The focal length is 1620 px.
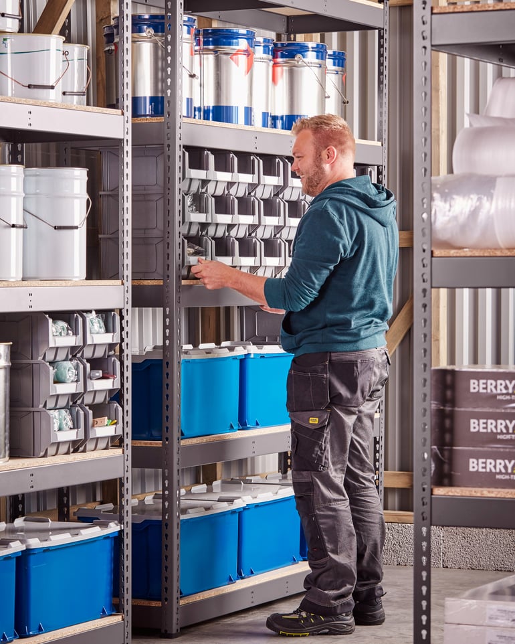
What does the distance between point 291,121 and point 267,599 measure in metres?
2.55

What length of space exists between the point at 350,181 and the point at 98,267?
1986mm

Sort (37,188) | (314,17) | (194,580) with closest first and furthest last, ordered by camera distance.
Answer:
(37,188) < (194,580) < (314,17)

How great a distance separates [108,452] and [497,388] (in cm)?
286

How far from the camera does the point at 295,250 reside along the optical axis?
7.35 metres

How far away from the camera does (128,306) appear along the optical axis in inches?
281

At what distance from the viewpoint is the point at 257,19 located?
9.83 metres

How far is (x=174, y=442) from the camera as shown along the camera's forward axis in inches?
301

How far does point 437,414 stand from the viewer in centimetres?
458

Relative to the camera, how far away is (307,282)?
7.20 metres

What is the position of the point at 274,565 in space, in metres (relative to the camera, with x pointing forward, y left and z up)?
(8.70, -0.09, -1.30)

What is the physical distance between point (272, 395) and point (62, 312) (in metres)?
1.71

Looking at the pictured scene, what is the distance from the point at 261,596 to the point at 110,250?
198 cm

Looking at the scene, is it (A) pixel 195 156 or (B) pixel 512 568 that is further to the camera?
(B) pixel 512 568

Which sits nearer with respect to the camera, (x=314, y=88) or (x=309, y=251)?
(x=309, y=251)

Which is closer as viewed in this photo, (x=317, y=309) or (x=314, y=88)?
(x=317, y=309)

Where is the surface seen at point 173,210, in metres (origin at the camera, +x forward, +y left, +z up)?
(7.59, 0.39, 0.52)

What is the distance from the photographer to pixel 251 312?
9523mm

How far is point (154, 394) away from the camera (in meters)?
7.85

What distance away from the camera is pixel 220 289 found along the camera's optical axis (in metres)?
8.14

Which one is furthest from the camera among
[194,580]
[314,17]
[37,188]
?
[314,17]

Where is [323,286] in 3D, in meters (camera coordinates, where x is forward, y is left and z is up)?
(7.44, -0.30, 0.16)

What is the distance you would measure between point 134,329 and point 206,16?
1.80 metres
